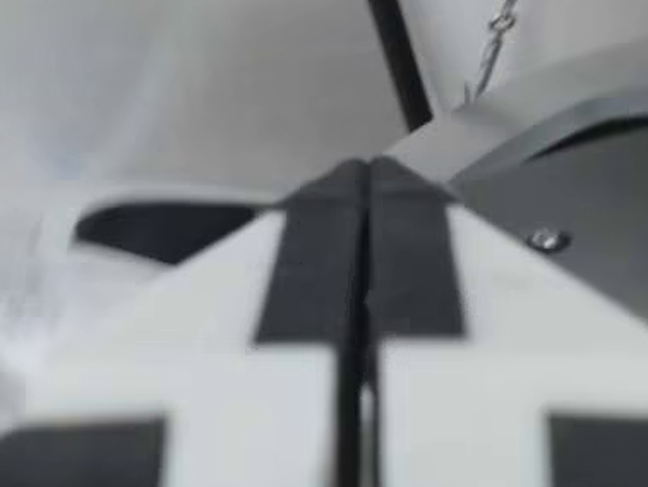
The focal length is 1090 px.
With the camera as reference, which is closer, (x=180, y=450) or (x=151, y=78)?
(x=180, y=450)

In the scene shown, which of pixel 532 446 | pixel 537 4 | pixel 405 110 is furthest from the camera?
pixel 405 110

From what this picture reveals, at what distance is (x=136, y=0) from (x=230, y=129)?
13.0cm

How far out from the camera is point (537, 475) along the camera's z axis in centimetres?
6.1

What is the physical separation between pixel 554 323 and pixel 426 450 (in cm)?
1.7

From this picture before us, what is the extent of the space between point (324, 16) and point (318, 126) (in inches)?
3.83

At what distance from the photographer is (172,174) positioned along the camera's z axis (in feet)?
2.981

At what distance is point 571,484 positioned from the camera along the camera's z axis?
0.060 meters

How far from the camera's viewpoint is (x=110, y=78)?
85.2cm

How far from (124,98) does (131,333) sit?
811 mm

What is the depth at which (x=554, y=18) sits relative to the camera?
58.7 centimetres

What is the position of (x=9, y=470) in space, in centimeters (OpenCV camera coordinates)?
(-1.8, 1.3, 6.3)

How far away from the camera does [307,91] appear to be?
0.853 m

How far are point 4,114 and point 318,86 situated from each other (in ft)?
0.833

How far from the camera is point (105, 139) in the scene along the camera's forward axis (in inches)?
35.08

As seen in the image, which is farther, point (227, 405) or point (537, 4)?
point (537, 4)

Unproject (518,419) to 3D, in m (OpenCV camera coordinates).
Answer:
(0.012, 0.010, 0.065)

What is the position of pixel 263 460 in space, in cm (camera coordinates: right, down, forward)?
(-0.3, 1.2, 6.3)

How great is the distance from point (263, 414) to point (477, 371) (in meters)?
0.014

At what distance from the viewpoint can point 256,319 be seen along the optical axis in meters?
0.077

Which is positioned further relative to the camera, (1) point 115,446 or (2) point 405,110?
(2) point 405,110

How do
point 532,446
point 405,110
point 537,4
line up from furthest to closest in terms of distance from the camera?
point 405,110 → point 537,4 → point 532,446

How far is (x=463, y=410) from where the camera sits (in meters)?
0.066
